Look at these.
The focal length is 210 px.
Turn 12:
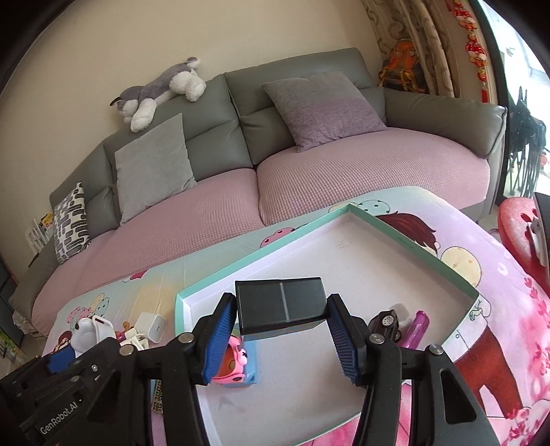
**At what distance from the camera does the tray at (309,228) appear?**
I'd say 30.0cm.

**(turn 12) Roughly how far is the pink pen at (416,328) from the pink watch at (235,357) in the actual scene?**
Around 16.4cm.

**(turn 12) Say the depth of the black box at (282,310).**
The depth is 10.4cm.

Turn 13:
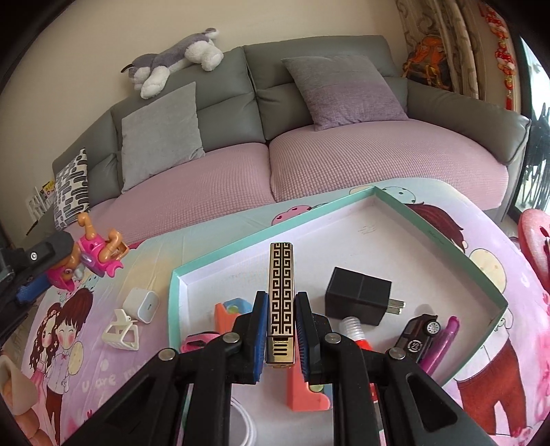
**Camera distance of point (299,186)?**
That's 42.1cm.

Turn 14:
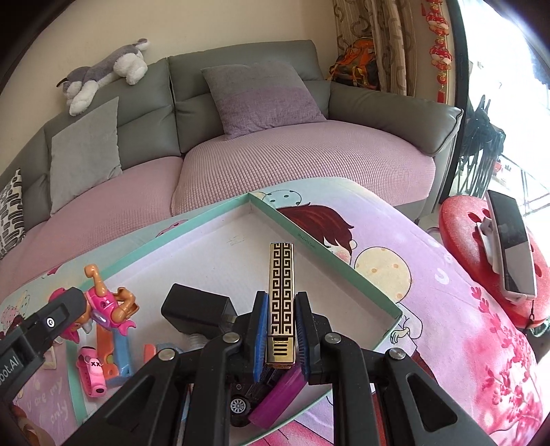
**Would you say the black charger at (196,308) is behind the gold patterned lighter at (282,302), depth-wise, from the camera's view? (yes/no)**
yes

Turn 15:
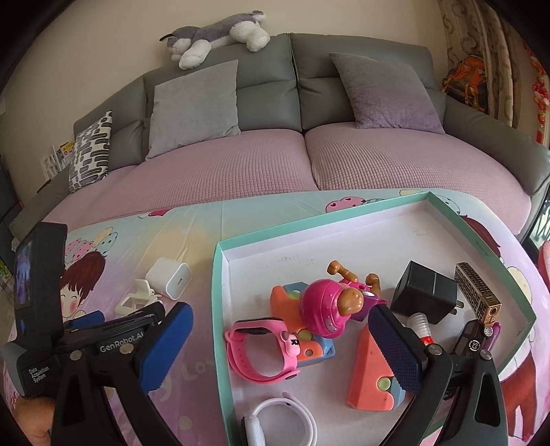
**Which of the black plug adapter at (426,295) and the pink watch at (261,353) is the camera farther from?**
The pink watch is farther.

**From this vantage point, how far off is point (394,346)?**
It's roughly 7.5cm from the lens.

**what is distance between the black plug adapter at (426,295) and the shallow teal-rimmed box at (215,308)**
Best guess: 16.9cm.

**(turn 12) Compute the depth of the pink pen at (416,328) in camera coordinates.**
I'd estimate 14.9cm.

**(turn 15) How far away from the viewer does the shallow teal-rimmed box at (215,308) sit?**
It's about 16.7cm away.

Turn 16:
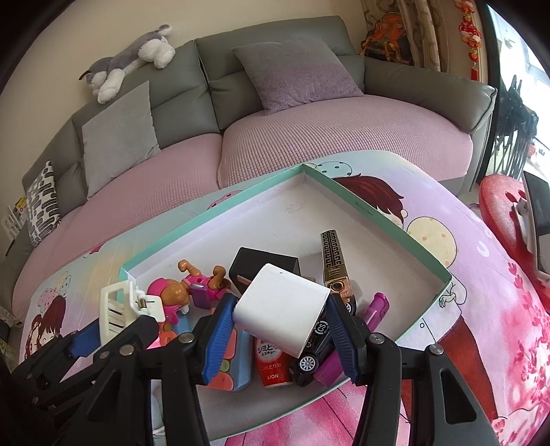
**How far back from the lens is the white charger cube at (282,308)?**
Looks like 10.5cm.

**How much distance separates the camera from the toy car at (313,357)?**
Maybe 11.6cm.

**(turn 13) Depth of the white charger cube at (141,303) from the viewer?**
It's about 21.6cm away.

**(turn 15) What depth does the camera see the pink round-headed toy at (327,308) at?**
Depth: 12.1cm.

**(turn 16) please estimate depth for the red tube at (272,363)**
Roughly 13.0cm.

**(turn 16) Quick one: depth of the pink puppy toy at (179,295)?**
15.0cm or so.

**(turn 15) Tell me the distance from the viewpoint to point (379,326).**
Depth: 9.2cm.

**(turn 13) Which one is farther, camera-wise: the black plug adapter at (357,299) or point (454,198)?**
Farther: point (454,198)

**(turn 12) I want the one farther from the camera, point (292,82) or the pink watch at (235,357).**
Point (292,82) is further away.

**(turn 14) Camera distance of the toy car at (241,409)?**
9.4cm or so.

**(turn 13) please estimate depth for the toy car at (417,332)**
Close to 12.0cm.

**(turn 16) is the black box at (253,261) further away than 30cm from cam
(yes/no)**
no

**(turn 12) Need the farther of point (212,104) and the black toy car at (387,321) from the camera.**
The more distant is point (212,104).

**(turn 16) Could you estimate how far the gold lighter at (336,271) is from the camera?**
13.6cm or so.

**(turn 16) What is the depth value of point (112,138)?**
Approximately 56.4cm.

